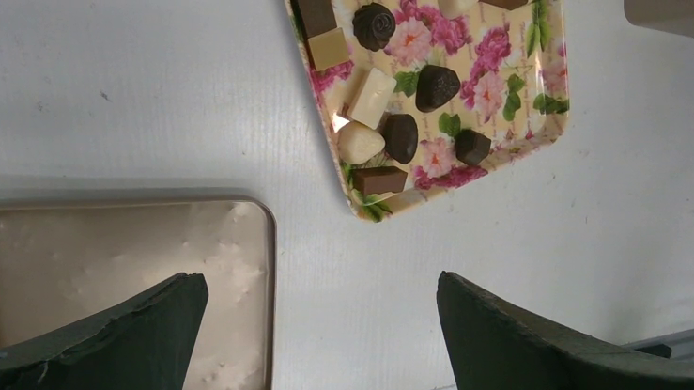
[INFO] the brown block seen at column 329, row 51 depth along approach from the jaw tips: 17.1 centimeters
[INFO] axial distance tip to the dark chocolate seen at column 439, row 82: 18.5 centimeters
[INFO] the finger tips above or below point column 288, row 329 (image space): Above
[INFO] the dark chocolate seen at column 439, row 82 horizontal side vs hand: Right
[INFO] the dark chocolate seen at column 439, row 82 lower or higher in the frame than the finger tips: Higher
